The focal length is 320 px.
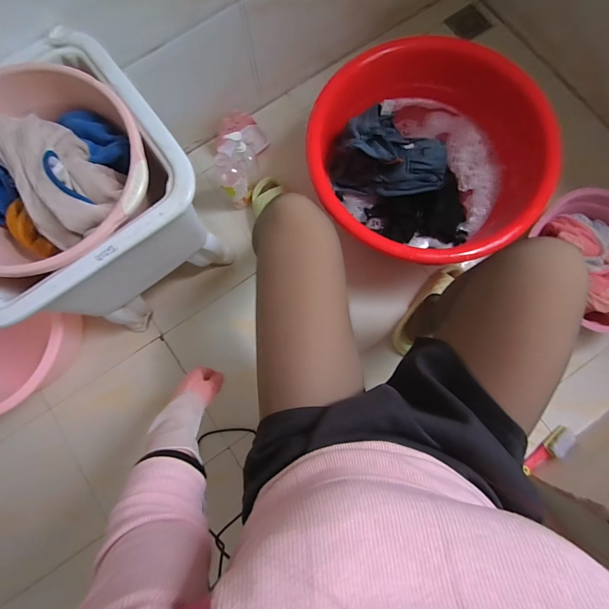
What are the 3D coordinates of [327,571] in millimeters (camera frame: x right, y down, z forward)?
(13, 148, 179)

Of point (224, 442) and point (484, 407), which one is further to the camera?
point (224, 442)

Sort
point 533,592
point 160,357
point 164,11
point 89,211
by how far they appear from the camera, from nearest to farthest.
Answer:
point 533,592 → point 89,211 → point 164,11 → point 160,357

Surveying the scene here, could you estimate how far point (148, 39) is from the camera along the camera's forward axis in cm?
63.7

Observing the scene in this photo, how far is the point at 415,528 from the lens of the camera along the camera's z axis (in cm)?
20.9

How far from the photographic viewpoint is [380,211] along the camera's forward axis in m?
0.839

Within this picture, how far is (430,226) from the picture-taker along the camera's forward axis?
0.813m

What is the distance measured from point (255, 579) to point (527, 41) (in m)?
1.391

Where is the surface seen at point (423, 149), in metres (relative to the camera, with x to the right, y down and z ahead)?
(0.278, -0.365, 0.758)

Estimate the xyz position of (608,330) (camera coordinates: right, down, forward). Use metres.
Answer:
(0.714, 0.061, 0.759)

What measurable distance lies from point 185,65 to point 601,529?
4.139 ft

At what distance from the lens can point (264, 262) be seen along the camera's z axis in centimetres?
43.1

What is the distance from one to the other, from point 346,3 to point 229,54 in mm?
379

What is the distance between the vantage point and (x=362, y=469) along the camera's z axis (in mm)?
333

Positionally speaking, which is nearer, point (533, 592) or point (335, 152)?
point (533, 592)

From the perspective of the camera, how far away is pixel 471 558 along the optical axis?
196mm

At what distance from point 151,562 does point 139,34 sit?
0.834 m

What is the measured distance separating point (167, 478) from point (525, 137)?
0.929m

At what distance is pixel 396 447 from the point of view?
1.203ft

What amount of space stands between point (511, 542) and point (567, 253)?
1.129ft

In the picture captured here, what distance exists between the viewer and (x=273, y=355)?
0.449 metres

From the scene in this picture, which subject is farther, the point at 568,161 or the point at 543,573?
the point at 568,161

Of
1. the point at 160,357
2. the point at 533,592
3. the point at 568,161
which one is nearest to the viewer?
the point at 533,592
